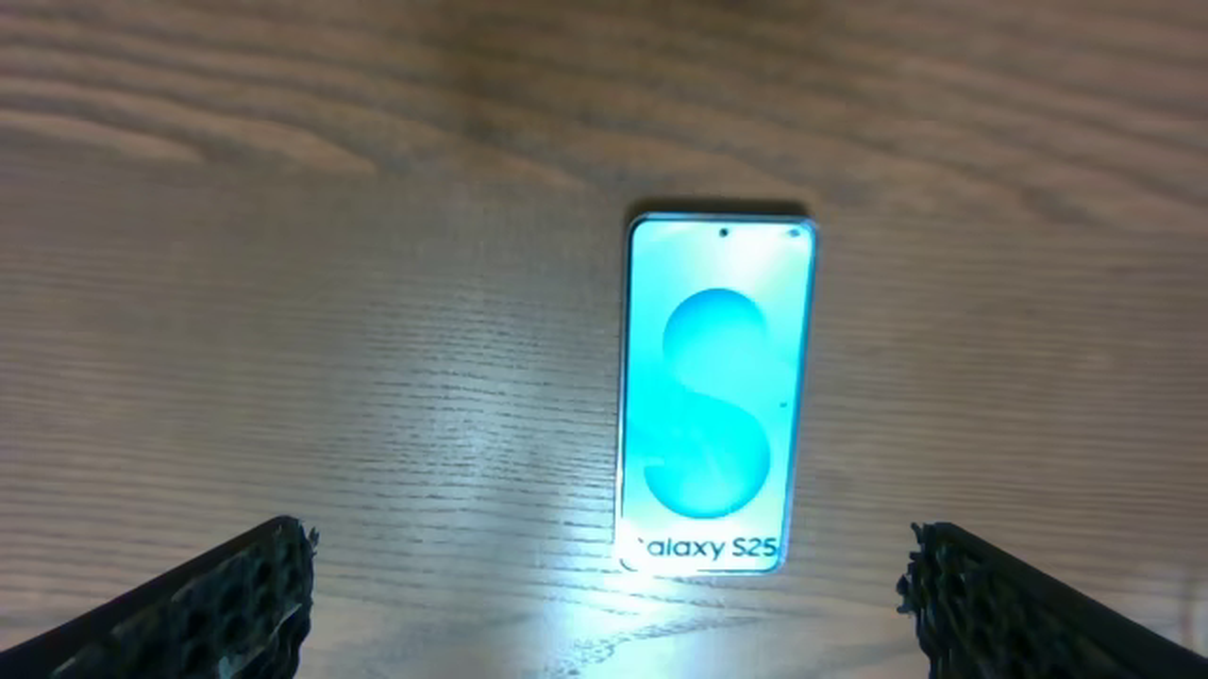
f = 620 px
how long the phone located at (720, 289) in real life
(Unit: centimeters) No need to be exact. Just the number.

15

